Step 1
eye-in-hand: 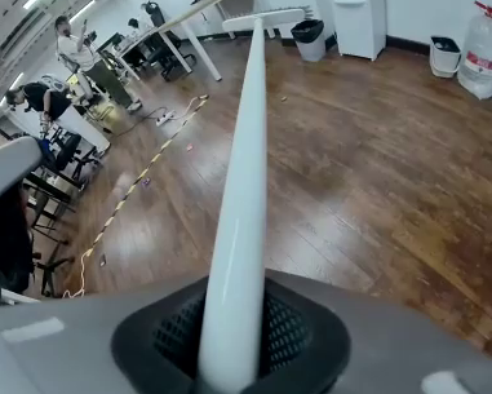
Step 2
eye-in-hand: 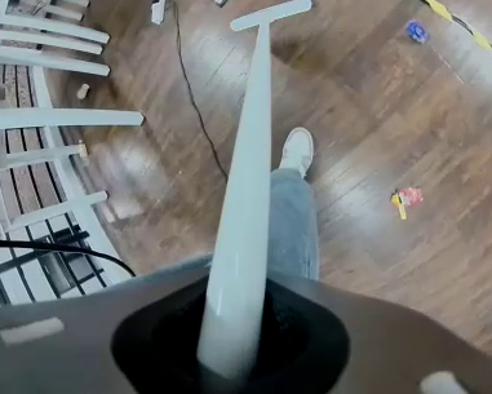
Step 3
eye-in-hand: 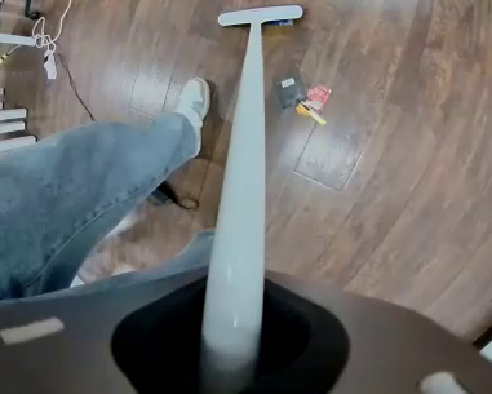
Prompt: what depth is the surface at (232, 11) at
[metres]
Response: 0.44 metres.

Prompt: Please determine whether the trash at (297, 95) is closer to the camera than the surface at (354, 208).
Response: Yes.

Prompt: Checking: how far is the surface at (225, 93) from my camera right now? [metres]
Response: 0.56 metres.

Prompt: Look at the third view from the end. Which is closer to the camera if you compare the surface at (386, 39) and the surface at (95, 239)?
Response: The surface at (386, 39).

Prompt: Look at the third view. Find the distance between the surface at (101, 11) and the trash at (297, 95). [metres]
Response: 0.95 metres.

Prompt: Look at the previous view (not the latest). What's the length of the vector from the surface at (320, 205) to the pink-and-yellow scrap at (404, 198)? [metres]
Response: 0.29 metres.

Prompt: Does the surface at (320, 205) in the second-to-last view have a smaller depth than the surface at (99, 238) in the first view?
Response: Yes.

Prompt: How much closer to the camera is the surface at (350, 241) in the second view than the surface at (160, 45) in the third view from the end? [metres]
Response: 1.76 metres.

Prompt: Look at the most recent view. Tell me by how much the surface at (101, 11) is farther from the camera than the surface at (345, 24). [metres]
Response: 0.10 metres.

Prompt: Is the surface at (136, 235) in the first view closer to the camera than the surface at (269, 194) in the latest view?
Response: No.

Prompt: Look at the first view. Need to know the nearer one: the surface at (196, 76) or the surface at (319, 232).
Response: The surface at (319, 232).

